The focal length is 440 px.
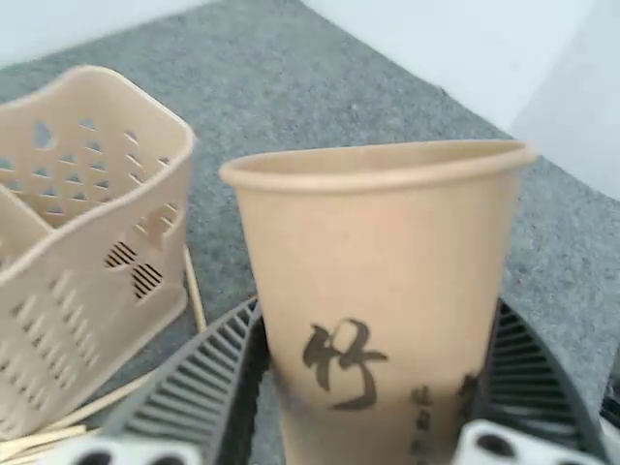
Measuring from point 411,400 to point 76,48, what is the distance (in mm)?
523

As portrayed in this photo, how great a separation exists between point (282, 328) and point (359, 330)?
0.061 feet

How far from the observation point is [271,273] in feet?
0.29

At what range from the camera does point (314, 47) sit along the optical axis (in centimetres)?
58.0

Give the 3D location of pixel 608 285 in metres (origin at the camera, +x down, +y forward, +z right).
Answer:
(0.052, 0.438, 0.300)

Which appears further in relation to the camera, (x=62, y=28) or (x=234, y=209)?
(x=62, y=28)

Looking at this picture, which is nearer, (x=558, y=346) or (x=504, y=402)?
(x=504, y=402)

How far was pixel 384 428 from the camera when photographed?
9.2 centimetres

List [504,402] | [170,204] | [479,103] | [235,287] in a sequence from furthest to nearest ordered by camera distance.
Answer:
[479,103]
[235,287]
[170,204]
[504,402]

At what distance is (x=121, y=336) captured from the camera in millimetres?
269

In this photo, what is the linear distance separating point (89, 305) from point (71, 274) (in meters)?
0.03

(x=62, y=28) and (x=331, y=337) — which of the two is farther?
(x=62, y=28)

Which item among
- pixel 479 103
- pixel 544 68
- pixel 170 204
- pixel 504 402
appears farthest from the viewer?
pixel 479 103

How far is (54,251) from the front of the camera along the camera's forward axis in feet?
0.55

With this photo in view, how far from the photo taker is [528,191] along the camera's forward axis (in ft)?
1.64

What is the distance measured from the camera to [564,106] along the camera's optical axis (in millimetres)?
514

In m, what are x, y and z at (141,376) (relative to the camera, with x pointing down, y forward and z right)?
(0.094, 0.289, -0.109)

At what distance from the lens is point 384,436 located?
9.3 cm

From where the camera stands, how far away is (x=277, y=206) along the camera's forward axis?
7.8cm

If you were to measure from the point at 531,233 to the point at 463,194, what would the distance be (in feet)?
1.44

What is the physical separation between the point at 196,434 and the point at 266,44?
0.56 m

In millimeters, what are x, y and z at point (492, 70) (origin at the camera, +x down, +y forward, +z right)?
(-200, 541, 227)

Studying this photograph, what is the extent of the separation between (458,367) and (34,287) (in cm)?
16.0
